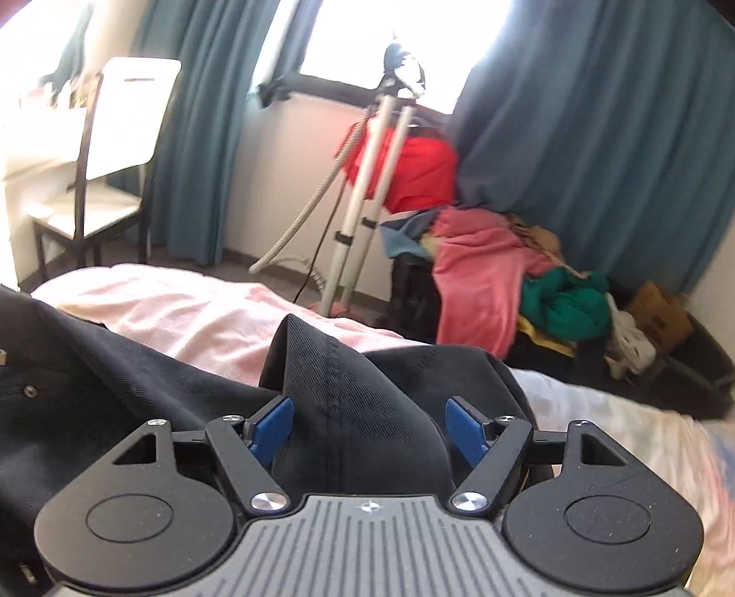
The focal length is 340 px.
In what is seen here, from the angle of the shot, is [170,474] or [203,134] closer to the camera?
[170,474]

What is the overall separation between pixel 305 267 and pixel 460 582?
5.074 ft

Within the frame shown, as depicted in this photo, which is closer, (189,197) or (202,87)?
(202,87)

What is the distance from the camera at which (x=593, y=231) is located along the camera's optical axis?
1.223m

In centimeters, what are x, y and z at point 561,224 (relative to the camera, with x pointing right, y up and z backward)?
(78.1, 40.5, -124.2)

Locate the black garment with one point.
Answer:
(349, 390)

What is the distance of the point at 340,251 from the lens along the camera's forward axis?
920 mm

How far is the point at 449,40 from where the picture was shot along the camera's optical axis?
0.997 m

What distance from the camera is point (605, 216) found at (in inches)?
46.66

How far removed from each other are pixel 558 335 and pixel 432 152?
66.0 centimetres

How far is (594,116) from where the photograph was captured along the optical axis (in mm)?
980

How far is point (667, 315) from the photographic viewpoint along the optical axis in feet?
3.669

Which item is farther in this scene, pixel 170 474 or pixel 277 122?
pixel 277 122

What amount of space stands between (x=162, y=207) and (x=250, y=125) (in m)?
0.538

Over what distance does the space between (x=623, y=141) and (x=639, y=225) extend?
0.392 m

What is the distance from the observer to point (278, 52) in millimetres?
1102

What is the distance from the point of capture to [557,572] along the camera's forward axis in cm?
3.8

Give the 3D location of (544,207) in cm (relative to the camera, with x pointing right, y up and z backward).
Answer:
(70.0, 46.8, -123.2)
